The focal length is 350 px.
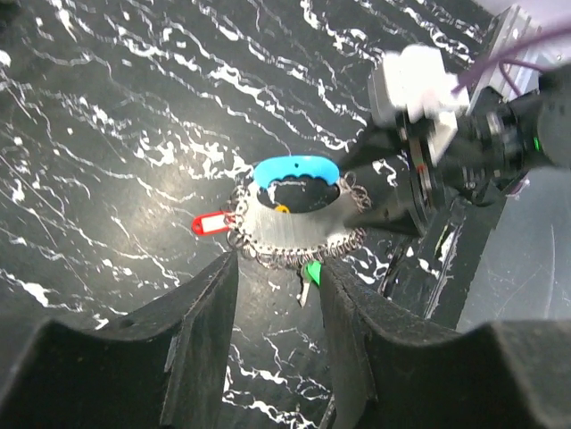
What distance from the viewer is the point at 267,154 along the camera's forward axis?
1.433 ft

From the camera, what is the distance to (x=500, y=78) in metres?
0.590

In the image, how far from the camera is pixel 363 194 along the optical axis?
1.551 feet

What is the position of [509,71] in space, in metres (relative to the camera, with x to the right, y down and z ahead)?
(0.401, -0.253, 0.600)

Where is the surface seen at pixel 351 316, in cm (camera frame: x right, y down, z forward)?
(1.7, 2.3, 8.2)

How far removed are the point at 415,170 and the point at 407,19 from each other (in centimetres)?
40.8

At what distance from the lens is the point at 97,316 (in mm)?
353

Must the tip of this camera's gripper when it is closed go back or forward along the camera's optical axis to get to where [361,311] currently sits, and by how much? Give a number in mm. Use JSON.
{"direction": "back", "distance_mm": 65}

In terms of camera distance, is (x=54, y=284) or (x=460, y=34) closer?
(x=54, y=284)

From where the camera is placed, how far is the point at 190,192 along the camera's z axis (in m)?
0.401

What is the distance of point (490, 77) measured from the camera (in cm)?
58.2

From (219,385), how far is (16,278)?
12.81 inches

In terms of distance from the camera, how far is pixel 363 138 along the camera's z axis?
1.123 feet

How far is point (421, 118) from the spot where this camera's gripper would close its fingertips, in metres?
0.144

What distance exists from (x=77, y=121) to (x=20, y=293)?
0.601 ft

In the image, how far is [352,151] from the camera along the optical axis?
1.188ft

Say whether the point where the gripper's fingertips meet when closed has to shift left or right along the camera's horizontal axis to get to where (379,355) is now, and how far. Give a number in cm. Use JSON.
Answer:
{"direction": "right", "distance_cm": 1.9}

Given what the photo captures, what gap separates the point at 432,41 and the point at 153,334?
2.086 feet

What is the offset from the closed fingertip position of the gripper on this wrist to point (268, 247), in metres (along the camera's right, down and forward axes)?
(-0.010, 0.017, 0.272)

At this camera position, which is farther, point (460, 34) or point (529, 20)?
point (529, 20)

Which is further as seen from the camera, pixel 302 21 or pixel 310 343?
pixel 302 21

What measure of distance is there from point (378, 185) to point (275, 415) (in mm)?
316

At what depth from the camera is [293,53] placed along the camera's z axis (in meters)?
0.470

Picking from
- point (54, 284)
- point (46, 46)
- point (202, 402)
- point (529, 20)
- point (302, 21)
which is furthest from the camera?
point (529, 20)

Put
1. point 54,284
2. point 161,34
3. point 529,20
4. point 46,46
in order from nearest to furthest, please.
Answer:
point 54,284 < point 46,46 < point 161,34 < point 529,20

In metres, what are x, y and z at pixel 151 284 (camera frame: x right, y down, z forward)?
(-0.137, 0.072, 0.374)

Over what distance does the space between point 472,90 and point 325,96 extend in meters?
0.271
